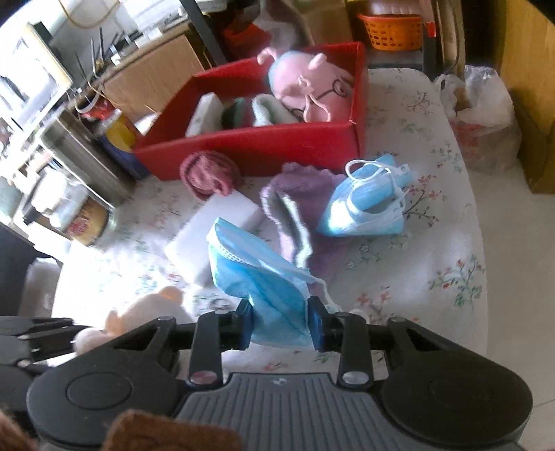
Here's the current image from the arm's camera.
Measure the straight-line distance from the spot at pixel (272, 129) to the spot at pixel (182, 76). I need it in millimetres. 636mm
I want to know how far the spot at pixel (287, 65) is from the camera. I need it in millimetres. 208mm
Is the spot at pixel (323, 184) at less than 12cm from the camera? no
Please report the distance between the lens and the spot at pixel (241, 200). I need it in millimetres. 248mm
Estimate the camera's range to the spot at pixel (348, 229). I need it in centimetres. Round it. 17cm
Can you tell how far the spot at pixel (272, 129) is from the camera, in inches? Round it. 8in
